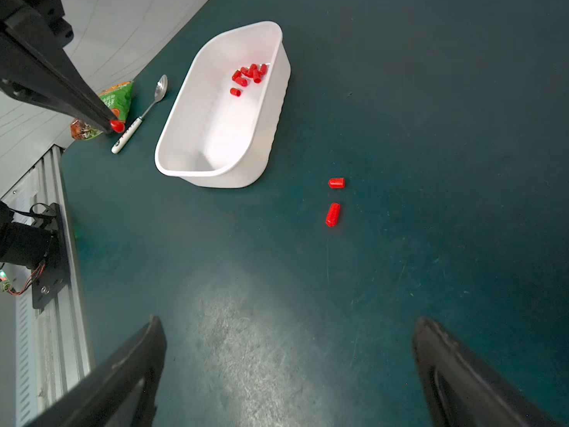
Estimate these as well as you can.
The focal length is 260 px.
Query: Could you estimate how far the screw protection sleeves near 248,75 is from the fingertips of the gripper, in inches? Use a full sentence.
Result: The distance separating the screw protection sleeves near 248,75 from the fingertips is 17.4 in.
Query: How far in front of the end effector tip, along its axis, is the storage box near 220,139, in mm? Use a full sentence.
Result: Counting only the direction the gripper points, the storage box near 220,139 is ahead of the jaw tips by 364 mm.
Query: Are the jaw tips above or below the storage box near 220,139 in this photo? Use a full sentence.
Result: In the photo, the jaw tips are below the storage box near 220,139.
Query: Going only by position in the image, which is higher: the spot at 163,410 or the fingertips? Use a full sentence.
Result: The fingertips are higher in the image.
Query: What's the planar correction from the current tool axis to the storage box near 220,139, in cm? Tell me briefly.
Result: Go 11.0 cm to the left and 3.6 cm down.
